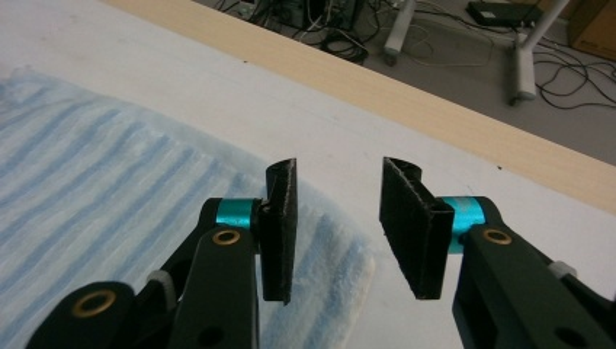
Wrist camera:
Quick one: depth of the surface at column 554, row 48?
approx. 163.4 centimetres

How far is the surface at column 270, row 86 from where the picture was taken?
approx. 23.5 centimetres

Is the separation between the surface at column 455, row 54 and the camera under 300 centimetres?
yes

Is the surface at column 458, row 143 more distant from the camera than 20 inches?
no

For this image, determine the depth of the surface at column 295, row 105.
approx. 22.5 centimetres

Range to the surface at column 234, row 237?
approx. 7.1 centimetres

